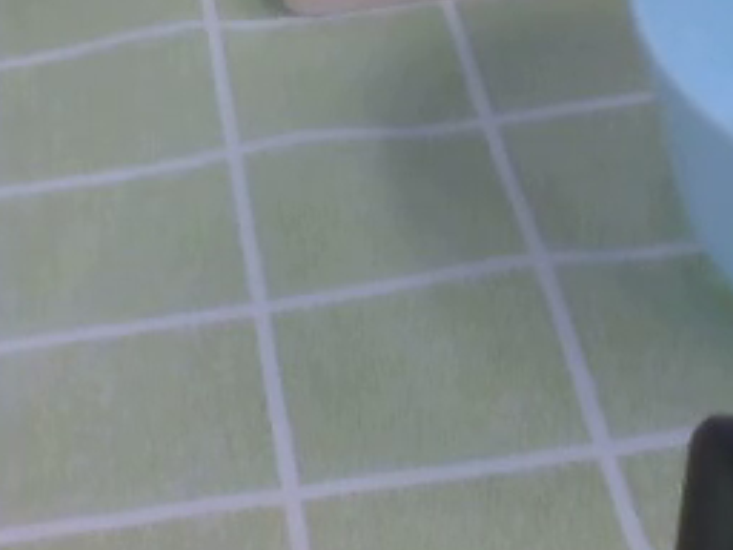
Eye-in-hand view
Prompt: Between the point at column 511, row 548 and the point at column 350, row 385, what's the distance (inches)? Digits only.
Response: 1.6

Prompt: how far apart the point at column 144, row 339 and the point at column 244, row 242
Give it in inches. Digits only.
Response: 1.1

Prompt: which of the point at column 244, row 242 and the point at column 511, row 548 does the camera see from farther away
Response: point at column 244, row 242

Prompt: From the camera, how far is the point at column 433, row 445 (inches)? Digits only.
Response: 11.1

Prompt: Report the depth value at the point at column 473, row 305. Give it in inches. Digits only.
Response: 11.9

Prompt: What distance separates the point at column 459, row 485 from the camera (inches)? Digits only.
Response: 10.9

